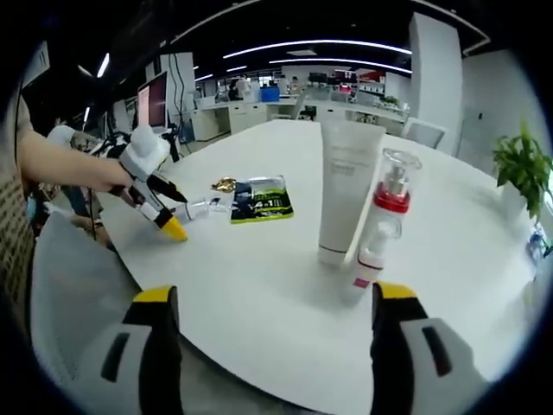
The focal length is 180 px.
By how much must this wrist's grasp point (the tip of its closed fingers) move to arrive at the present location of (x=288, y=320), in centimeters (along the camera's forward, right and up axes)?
(5.3, 0.4, -7.7)

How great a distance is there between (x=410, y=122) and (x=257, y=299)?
1.18 metres

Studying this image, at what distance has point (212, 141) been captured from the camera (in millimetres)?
3415

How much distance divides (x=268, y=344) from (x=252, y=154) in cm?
56.2

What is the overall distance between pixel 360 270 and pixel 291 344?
11.0cm

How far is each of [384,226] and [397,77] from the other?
593.2 cm

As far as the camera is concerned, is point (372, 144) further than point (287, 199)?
No

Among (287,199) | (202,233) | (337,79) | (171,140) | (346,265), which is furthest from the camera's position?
(337,79)

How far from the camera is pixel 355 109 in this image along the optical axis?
2.01m

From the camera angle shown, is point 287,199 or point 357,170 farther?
point 287,199

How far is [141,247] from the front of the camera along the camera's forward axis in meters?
0.28

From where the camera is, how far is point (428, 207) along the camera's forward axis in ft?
1.05

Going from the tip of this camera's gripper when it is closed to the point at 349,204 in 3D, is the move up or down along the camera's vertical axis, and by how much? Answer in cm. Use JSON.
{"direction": "up", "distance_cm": 5.7}

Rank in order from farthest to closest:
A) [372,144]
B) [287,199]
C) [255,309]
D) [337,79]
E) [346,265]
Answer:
1. [337,79]
2. [287,199]
3. [346,265]
4. [255,309]
5. [372,144]

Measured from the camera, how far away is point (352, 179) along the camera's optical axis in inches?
6.44

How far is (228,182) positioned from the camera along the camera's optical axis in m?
0.45

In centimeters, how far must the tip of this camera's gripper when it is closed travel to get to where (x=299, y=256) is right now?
13.4

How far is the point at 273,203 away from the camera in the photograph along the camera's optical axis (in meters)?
0.36

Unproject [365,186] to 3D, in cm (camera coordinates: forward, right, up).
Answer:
(16.2, 8.9, 2.0)

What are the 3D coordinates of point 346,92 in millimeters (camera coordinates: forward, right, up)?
(3507, 1728, 2728)

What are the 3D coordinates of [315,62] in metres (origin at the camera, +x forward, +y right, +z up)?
(4.073, 1.216, 4.289)

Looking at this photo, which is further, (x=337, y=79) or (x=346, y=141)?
(x=337, y=79)

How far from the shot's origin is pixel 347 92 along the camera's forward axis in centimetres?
355.8

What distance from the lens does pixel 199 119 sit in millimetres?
3204

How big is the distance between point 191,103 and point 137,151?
394.4 cm

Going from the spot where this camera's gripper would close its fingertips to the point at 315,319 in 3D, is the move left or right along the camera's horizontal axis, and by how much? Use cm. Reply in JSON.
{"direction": "right", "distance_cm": 3.6}

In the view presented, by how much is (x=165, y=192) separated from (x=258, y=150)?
1.299ft
